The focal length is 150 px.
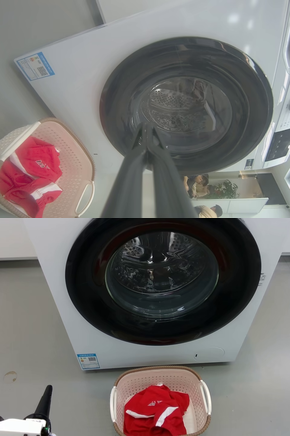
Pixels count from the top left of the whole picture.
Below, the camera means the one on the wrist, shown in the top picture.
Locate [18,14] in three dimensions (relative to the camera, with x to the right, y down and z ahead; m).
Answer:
(-0.422, -0.314, 0.494)

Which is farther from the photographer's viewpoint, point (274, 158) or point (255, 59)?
point (274, 158)

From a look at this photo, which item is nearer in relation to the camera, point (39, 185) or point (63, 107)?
point (39, 185)

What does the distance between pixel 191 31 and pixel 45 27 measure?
0.584 m

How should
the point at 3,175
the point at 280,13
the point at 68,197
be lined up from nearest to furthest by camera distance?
1. the point at 280,13
2. the point at 3,175
3. the point at 68,197

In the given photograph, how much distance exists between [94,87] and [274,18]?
0.445 meters

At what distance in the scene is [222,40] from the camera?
30.7cm

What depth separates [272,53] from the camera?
0.314 meters

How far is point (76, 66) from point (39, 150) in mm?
271

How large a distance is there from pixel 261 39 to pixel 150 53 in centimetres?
23.4

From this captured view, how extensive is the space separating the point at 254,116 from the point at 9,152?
554 mm

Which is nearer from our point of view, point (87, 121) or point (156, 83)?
point (156, 83)

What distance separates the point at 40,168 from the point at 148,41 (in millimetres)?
446

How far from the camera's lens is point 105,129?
47.0 cm

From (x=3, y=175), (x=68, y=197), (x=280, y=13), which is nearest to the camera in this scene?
(x=280, y=13)

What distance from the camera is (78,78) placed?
42.8cm

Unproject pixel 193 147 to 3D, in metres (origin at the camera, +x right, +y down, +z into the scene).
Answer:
(0.169, 0.132, 0.495)

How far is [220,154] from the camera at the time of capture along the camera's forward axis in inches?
17.91

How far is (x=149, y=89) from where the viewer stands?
1.358 ft

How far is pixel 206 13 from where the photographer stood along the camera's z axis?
0.950 feet

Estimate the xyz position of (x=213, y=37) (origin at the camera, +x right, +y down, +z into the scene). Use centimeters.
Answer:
(14.5, -15.0, 30.7)

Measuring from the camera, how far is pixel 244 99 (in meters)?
0.348

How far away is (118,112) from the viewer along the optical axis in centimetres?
43.5
